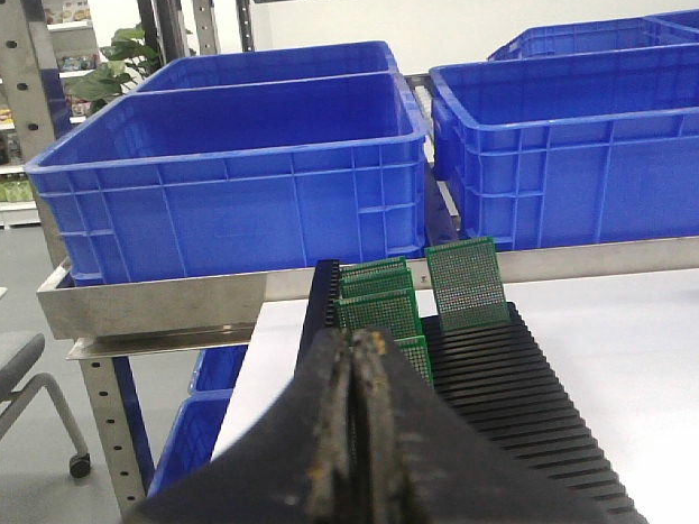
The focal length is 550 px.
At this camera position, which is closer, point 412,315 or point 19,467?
point 412,315

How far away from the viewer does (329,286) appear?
0.438 metres

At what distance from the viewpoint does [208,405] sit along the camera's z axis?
1034 mm

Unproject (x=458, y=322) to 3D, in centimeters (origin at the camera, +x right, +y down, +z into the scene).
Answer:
(9.4, 5.2, 47.8)

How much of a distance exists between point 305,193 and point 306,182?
1.3 cm

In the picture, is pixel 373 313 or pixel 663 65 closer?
pixel 373 313

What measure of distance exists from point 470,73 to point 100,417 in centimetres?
76.1

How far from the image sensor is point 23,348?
124.2 centimetres

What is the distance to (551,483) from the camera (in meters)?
0.064

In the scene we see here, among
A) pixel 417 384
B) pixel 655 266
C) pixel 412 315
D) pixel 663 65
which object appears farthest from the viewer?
pixel 663 65

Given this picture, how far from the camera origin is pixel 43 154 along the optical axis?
0.603m

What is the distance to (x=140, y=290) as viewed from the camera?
0.632 m

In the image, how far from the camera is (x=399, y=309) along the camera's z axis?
409 millimetres

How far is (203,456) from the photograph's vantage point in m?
1.079

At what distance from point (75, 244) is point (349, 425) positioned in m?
0.595

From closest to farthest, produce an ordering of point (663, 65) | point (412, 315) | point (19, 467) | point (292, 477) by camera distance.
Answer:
point (292, 477), point (412, 315), point (663, 65), point (19, 467)

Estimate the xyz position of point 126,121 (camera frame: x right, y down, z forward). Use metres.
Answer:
(-0.328, -0.206, 0.806)

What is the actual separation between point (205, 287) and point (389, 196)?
235 millimetres

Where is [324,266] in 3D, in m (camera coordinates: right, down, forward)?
(-0.021, 0.004, 0.478)

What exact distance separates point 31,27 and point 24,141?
0.140 metres

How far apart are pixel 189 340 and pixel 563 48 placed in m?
1.566

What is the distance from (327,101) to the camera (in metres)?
0.828

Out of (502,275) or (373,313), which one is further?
(502,275)
